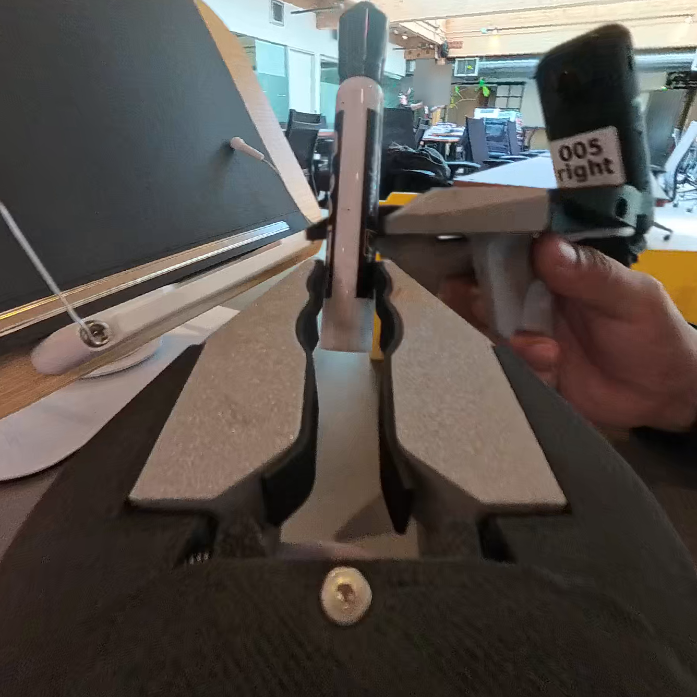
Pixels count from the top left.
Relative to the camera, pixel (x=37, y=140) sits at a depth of 18.6 centimeters.
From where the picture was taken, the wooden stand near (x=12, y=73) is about 18.4 centimeters away.
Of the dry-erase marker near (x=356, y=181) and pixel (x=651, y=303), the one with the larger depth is pixel (x=651, y=303).
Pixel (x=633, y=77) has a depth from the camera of 19.2 centimeters.
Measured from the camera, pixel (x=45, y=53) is 19.9 centimeters away.
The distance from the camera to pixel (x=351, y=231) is 13.5 centimeters.
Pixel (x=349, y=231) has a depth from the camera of 13.5 centimeters.
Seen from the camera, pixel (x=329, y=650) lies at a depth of 5.0 centimeters.
